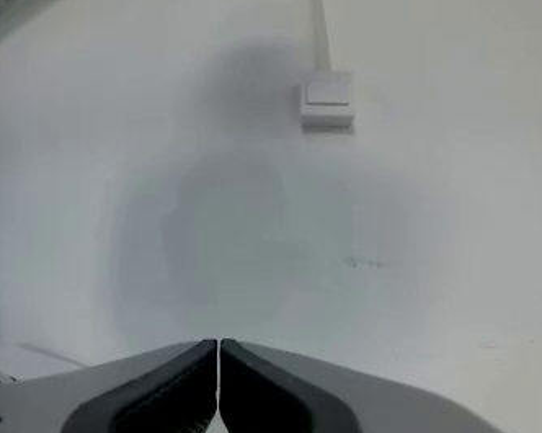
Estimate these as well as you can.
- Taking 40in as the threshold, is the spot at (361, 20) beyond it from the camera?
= No.
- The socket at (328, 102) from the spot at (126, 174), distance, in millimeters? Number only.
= 422
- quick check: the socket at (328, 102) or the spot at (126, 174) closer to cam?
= socket at (328, 102)
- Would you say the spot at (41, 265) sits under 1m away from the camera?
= Yes.
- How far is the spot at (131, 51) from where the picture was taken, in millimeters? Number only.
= 510
